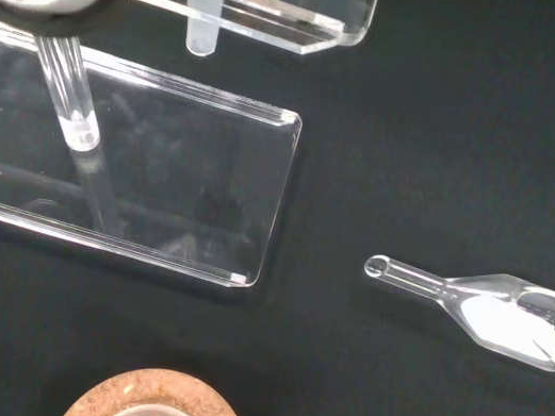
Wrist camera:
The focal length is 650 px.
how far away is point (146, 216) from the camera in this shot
12.1 inches
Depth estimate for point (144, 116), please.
12.8 inches
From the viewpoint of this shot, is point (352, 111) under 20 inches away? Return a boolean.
true
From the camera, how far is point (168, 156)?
12.6 inches
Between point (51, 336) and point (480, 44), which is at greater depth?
point (480, 44)
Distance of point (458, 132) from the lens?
13.8 inches
